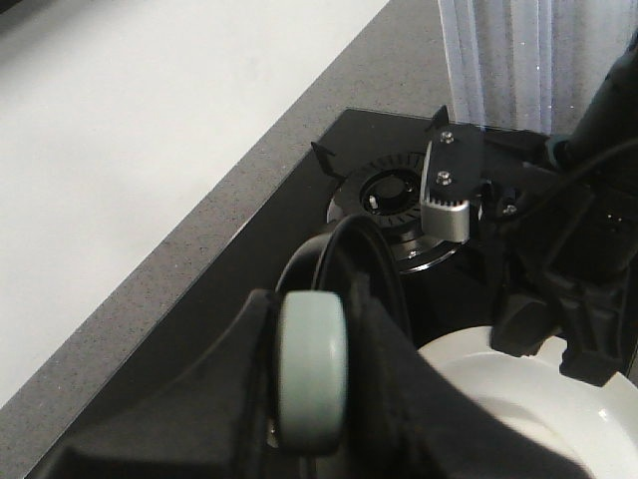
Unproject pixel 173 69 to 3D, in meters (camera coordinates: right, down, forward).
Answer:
(-0.174, -0.177, 0.587)

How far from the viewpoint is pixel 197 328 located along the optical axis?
0.515 m

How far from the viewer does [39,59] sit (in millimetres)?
472

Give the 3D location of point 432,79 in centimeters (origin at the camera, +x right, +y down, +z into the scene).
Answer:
(16.0, -19.7, 69.9)

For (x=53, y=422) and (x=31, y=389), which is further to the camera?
(x=31, y=389)

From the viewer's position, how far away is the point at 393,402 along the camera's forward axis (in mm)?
77

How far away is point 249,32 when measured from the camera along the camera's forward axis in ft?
2.177

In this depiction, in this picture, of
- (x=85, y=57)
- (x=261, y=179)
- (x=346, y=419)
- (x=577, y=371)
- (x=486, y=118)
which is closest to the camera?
(x=346, y=419)

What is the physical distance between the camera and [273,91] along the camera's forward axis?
0.732 metres

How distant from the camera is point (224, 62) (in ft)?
2.113

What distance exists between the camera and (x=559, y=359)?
0.326 meters

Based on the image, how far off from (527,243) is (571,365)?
2.52 inches

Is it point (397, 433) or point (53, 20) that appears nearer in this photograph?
point (397, 433)

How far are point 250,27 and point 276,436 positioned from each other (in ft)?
2.125

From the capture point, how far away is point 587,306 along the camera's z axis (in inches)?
9.49

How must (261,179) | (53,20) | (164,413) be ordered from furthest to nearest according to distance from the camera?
(261,179), (53,20), (164,413)

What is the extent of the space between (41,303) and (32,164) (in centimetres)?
15.5

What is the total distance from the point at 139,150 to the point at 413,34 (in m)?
0.481

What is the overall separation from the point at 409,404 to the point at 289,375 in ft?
0.091

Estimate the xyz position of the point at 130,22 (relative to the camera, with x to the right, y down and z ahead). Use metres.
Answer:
(-0.204, -0.210, 0.531)

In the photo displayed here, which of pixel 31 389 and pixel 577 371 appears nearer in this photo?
pixel 577 371

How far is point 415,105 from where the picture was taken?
668mm

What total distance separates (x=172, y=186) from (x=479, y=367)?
1.463 feet
